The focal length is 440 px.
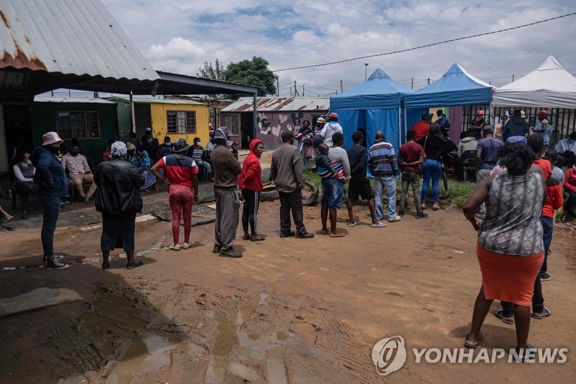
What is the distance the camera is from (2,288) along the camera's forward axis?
457 cm

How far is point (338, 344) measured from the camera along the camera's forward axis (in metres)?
3.59

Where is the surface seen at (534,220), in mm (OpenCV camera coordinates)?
(1800, 212, 3236)

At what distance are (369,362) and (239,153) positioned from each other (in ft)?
70.0

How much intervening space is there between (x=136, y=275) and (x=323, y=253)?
2689mm

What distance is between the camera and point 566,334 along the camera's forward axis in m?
3.71

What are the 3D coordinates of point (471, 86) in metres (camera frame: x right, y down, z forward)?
(4.45, -2.56, 10.73)

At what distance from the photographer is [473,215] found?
3410 mm

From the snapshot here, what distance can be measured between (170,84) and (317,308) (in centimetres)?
953

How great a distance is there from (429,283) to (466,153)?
6591mm

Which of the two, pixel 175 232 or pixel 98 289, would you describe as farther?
pixel 175 232

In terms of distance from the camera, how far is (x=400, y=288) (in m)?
4.85

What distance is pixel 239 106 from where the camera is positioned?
27.6 metres

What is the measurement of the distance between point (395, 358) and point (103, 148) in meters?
15.1

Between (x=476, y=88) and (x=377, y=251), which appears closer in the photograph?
(x=377, y=251)

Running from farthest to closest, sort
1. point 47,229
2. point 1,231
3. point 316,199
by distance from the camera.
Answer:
point 316,199, point 1,231, point 47,229

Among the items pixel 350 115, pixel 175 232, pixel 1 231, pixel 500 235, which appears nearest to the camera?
pixel 500 235

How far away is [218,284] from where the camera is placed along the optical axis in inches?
197

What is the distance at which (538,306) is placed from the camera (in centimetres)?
400

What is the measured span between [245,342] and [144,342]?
83 cm

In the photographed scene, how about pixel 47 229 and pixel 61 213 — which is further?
pixel 61 213

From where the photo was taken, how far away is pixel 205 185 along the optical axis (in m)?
12.4

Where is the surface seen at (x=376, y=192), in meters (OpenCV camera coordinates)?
(1.68, 0.02, 8.45)
